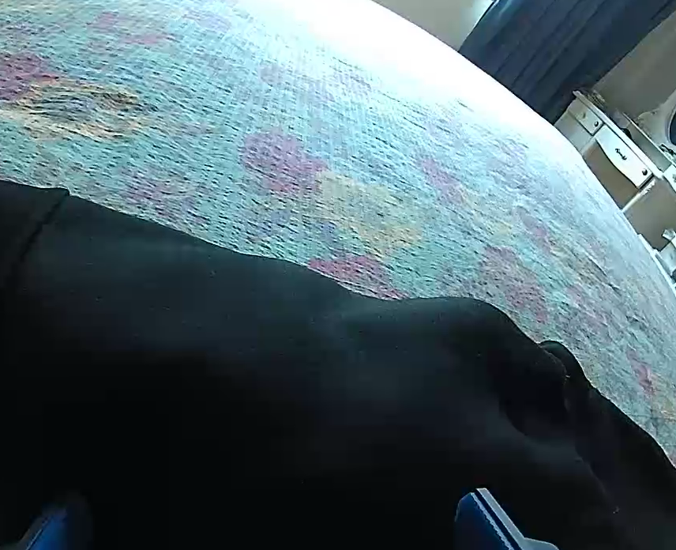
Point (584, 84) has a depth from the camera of 2867mm.
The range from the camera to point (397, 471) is 114mm.
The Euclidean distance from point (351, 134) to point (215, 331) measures 276mm.
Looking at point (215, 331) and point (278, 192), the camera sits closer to point (215, 331).
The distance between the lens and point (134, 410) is 98mm.
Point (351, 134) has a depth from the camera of 358mm.
